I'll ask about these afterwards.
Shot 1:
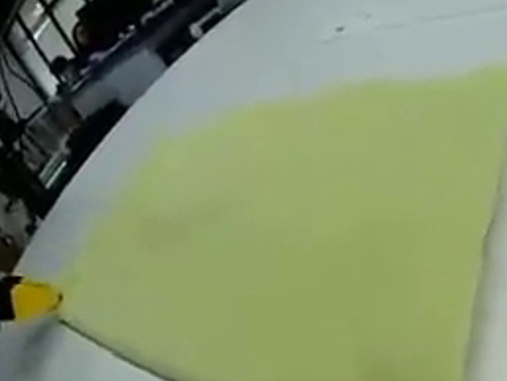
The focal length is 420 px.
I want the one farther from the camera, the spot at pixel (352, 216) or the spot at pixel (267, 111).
the spot at pixel (267, 111)
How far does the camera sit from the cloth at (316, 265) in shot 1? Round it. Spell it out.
nineteen centimetres
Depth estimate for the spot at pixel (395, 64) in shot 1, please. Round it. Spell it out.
thirty centimetres
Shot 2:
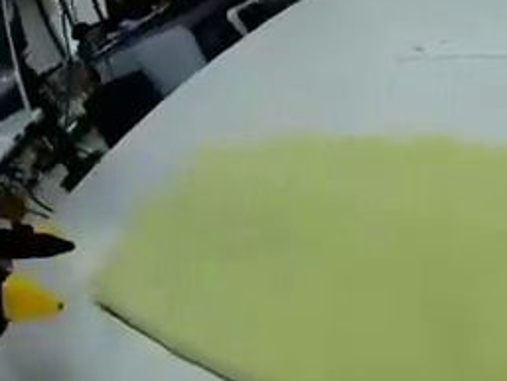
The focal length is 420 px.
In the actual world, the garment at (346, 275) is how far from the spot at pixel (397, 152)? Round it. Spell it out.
twelve centimetres
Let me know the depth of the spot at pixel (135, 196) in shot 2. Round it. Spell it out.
fifty centimetres
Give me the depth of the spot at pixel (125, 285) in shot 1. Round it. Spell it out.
thirty centimetres
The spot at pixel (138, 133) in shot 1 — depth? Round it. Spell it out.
fifty-nine centimetres
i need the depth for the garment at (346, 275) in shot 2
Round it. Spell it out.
twenty-five centimetres
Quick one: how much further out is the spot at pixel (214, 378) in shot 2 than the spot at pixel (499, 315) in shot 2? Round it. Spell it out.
seven centimetres
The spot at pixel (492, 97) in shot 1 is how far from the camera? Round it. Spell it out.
twenty centimetres
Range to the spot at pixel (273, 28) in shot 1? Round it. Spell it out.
fifty-nine centimetres
